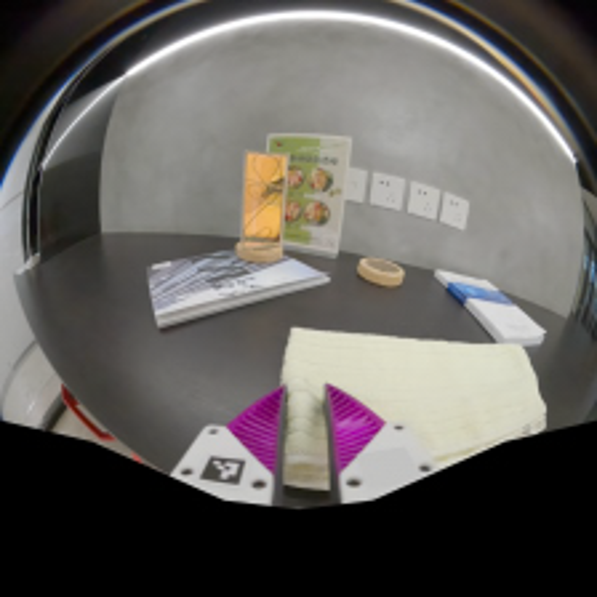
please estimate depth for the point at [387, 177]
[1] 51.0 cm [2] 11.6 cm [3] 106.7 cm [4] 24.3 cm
1
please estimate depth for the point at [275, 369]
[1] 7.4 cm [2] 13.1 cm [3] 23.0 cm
3
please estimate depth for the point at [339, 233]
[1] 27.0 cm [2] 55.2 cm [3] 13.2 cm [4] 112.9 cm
2
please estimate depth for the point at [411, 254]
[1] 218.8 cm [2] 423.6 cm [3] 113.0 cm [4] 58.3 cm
4
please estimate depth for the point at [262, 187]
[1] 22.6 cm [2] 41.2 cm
2
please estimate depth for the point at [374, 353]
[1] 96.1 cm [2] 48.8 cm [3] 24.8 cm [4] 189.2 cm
3
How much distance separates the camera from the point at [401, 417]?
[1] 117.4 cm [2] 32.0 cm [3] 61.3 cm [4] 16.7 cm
4
